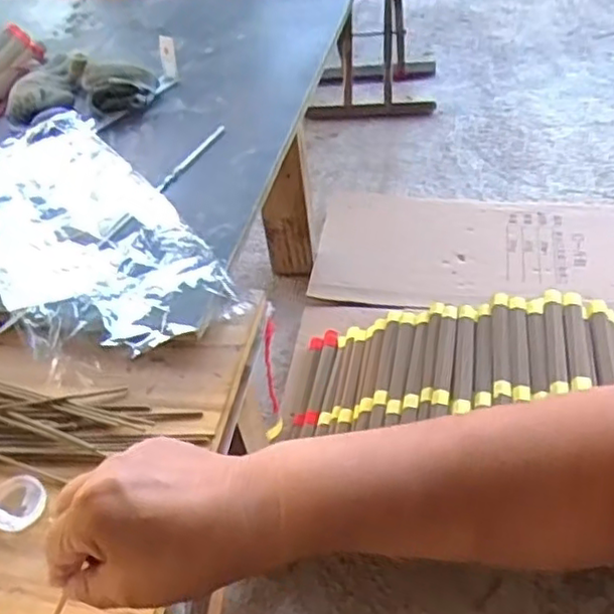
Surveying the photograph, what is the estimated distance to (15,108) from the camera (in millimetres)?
777

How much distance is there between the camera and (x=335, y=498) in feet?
0.930

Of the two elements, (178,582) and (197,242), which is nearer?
(178,582)

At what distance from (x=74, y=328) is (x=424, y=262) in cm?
78.3

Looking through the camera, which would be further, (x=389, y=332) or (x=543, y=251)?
(x=543, y=251)

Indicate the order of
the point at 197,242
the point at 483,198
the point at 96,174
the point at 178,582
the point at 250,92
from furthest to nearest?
the point at 483,198, the point at 250,92, the point at 96,174, the point at 197,242, the point at 178,582

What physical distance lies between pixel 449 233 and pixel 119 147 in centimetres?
68.1

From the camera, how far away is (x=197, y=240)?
595mm

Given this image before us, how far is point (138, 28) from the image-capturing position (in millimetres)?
1012

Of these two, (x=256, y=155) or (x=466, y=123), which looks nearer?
(x=256, y=155)

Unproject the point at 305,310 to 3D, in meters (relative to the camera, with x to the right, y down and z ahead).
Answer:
(-0.003, 0.006, 1.132)

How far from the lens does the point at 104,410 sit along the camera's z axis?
496 mm

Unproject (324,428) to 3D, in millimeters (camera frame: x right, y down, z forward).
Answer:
(24, 167, 919)

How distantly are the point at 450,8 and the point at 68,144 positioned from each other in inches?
68.02

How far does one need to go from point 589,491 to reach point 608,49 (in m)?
1.681

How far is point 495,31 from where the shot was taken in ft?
6.398

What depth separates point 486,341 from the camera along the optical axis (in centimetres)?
90.2

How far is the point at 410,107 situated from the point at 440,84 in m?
0.172

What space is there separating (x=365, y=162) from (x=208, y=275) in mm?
949

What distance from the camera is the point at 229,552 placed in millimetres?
279

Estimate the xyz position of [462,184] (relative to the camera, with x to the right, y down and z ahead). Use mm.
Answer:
(314, -247, 1371)

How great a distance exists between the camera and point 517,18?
198.4 centimetres

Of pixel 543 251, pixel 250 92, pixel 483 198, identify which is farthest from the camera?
pixel 483 198
